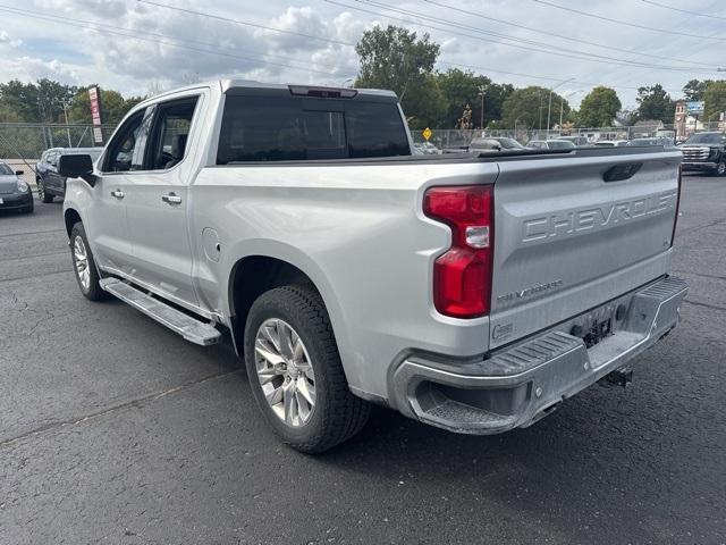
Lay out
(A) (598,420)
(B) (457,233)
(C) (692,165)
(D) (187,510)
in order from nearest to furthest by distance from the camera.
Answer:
1. (B) (457,233)
2. (D) (187,510)
3. (A) (598,420)
4. (C) (692,165)

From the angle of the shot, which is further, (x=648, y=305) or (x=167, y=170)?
(x=167, y=170)

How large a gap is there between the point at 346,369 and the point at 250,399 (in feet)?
4.54

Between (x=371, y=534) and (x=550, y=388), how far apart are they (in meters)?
1.02

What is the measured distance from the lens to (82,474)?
3027 millimetres

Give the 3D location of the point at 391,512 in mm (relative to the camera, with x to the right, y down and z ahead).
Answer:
(136, 1125, 2674)

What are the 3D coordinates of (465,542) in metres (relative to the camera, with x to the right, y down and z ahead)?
(0.44, 1.17, 2.47)

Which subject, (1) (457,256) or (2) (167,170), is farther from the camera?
(2) (167,170)

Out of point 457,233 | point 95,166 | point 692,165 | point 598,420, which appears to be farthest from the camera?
point 692,165

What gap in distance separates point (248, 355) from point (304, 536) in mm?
1158

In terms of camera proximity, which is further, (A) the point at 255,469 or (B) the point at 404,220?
(A) the point at 255,469

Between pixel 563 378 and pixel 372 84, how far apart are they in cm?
6964

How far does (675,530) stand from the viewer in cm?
250

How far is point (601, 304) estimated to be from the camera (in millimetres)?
2977

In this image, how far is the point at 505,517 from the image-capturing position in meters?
2.63

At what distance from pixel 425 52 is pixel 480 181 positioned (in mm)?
73780

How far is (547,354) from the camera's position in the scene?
238cm

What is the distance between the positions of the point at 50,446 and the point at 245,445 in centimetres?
114

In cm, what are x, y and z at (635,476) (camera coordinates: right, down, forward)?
(139, 104, 291)

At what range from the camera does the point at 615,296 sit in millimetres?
3092

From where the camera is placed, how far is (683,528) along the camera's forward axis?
2514mm

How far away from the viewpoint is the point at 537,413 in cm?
236

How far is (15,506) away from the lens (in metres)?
2.77
